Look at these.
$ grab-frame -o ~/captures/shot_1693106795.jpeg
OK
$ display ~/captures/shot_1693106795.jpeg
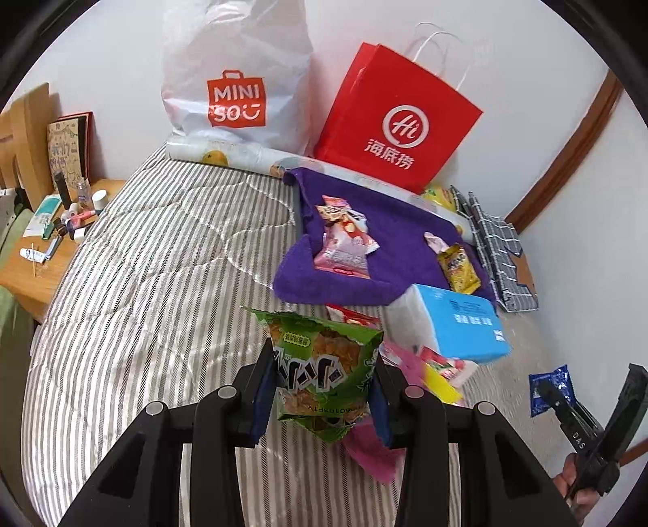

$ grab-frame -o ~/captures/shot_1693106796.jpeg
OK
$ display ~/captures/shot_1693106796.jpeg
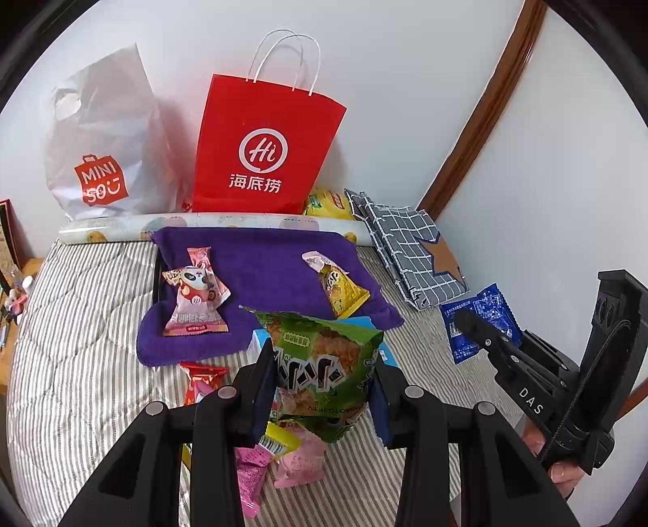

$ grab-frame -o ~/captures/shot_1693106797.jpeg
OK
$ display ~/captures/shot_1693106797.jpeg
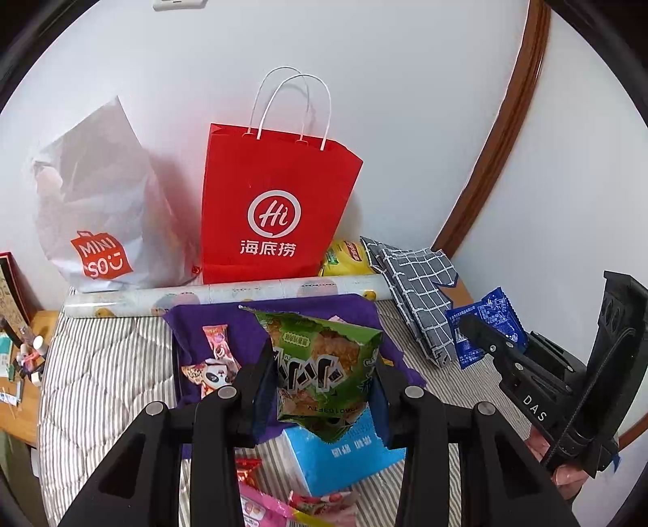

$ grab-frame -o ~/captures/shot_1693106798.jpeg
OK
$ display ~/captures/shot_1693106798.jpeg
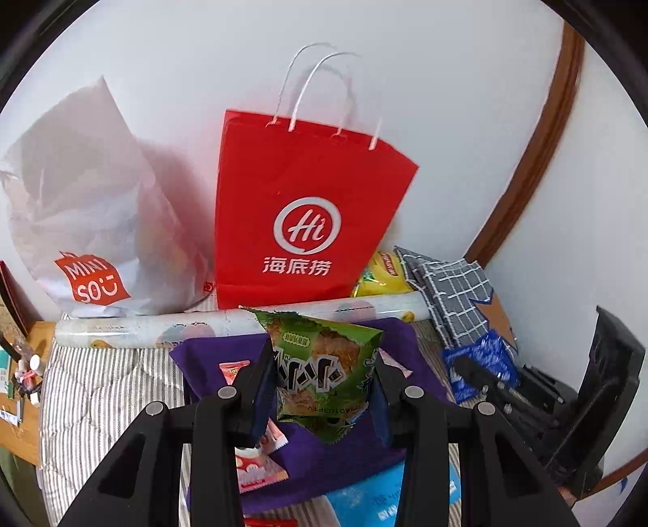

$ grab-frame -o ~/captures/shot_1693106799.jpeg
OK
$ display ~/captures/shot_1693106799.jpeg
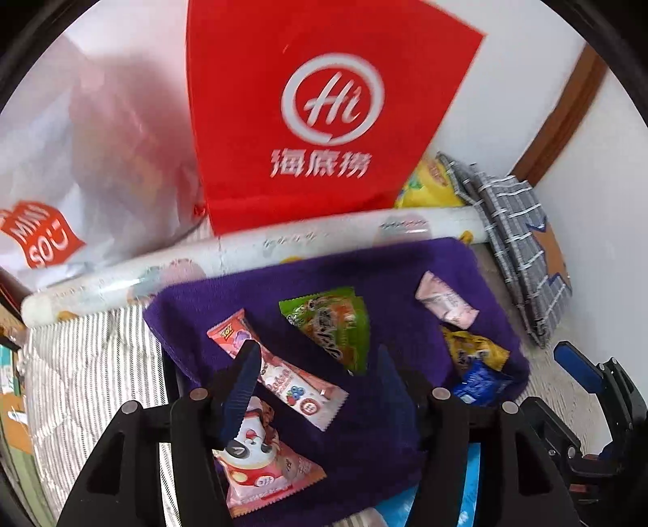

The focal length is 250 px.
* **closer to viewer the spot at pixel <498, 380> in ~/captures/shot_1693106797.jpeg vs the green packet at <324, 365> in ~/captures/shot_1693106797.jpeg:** the green packet at <324, 365> in ~/captures/shot_1693106797.jpeg
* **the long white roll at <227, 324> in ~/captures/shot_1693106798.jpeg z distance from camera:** 299 mm
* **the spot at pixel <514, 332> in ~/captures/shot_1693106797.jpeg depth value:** 150 mm
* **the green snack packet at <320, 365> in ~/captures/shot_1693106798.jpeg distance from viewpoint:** 87 mm
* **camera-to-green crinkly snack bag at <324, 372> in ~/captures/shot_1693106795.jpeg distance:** 86 mm
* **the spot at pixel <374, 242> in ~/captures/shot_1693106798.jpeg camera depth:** 351 mm
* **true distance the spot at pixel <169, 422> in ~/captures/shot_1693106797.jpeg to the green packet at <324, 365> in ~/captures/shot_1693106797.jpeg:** 59 mm
